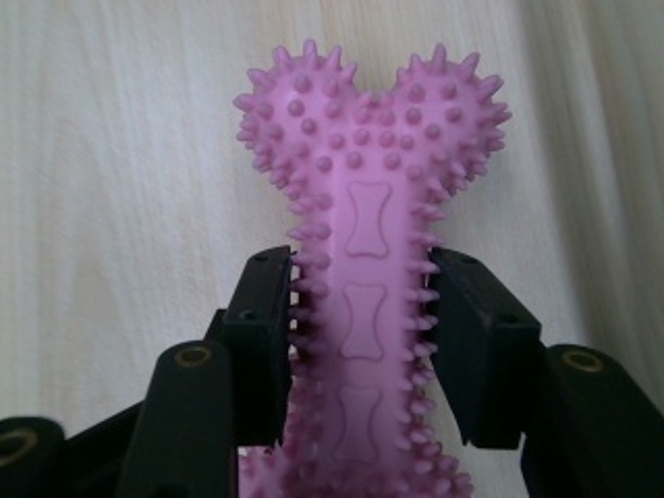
Which one is less deep in the scene, pixel (615,274) or the pink spiky bone-shaped toy seen at (370,198)? The closer one is the pink spiky bone-shaped toy seen at (370,198).
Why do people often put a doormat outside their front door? So that people can wipe dirt off their shoes before coming in.
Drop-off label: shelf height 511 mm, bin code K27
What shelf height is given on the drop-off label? 511 mm
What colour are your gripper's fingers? Black
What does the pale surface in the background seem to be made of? Wood or wood-effect laminate
what is distance of pixel (167,48) to the camera
No need to be exact. 0.13 meters from the camera.
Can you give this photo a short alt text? Spiky bone-shaped toy
Looking from the camera, how much further away is pixel (142,231) than pixel (534,440)? No need to be exact. Approximately 0.06 meters.
